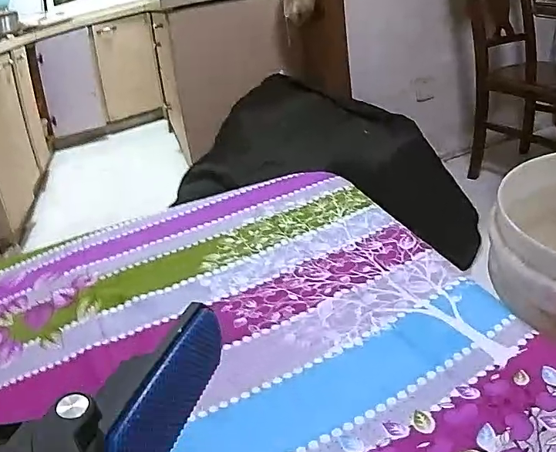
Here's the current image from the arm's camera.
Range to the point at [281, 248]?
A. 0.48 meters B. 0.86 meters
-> A
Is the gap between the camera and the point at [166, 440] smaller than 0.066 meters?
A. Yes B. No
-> B
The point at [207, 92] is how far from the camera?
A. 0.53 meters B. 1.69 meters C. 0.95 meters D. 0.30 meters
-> B
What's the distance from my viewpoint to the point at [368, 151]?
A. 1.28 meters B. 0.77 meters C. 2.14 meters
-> A
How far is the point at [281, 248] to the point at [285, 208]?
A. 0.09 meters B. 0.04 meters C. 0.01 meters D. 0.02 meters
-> A
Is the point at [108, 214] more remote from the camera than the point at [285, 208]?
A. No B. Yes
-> B
